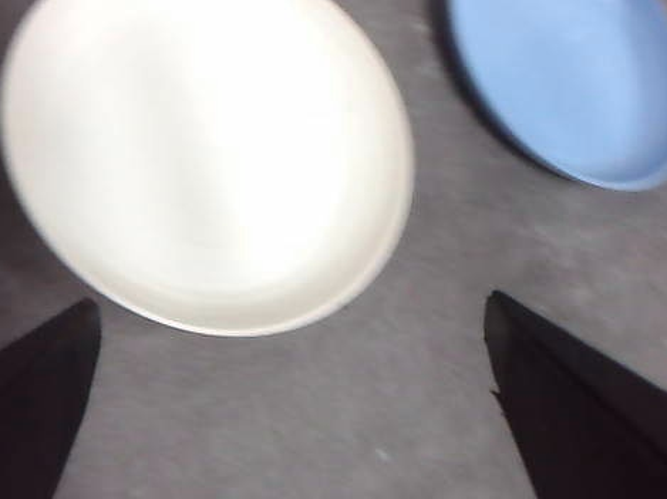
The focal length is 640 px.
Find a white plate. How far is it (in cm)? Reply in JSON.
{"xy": [206, 144], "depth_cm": 33.5}
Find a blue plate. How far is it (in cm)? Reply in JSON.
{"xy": [573, 54], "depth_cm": 46.1}
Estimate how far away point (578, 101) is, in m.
0.446
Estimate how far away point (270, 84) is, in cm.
35.9
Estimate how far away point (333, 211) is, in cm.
34.4
